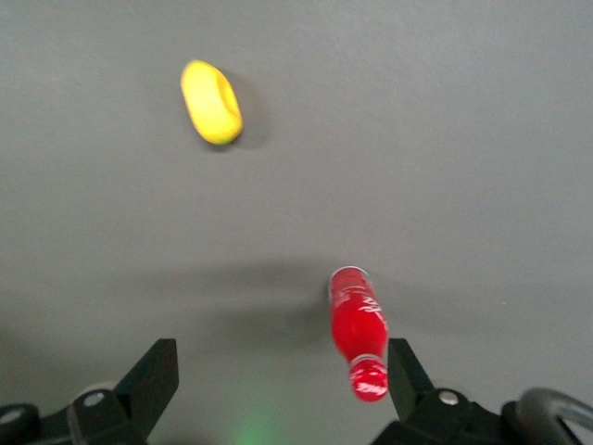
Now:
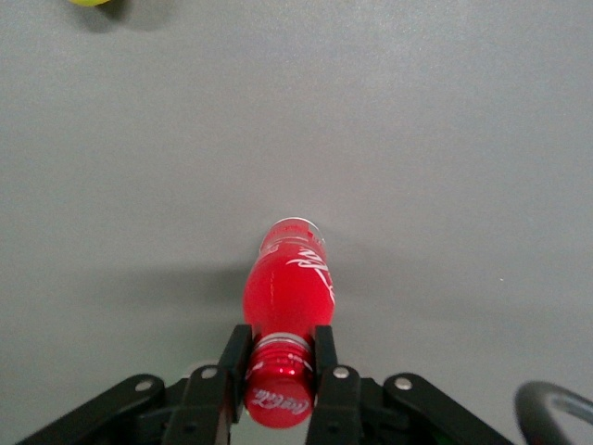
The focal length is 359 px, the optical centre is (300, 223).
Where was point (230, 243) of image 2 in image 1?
[307, 284]
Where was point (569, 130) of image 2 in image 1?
[548, 197]
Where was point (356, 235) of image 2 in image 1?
[395, 275]
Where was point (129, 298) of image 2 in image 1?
[238, 323]
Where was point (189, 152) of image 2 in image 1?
[279, 225]
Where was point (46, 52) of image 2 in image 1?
[188, 166]
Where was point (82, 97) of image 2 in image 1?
[209, 193]
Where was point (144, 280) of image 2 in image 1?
[248, 310]
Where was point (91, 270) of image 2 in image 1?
[213, 304]
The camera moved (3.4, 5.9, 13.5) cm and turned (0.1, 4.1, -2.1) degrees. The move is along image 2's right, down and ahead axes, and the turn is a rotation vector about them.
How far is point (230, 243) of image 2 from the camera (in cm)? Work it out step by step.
Same point in image 1: (307, 284)
Lens distortion: small
With the camera's turn undone = (307, 284) rotated by (-0.1, -4.1, 2.1) degrees = (279, 284)
Disparity in x = 279 - 230 = 49 px
Pixels from centre = 279 - 300 = -21 px
Depth = (focal length · move right - pixels from centre · move ahead) / disparity = (359 · 3.4 - (-21) · 13.5) / 49 = (1220.6 - (-283.5)) / 49 = 1504.1 / 49 = 30.7 cm
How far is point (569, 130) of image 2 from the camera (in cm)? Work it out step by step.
Same point in image 1: (548, 197)
Lens distortion: small
With the camera's turn undone = (548, 197) rotated by (-0.1, -4.1, 2.1) degrees = (512, 207)
Disparity in y = 207 - 130 = 77 px
Pixels from centre = 207 - 223 = -16 px
Depth = (focal length · move down - pixels from centre · move ahead) / disparity = (359 · 5.9 - (-16) · 13.5) / 77 = (2118.1 - (-216)) / 77 = 2334.1 / 77 = 30.3 cm
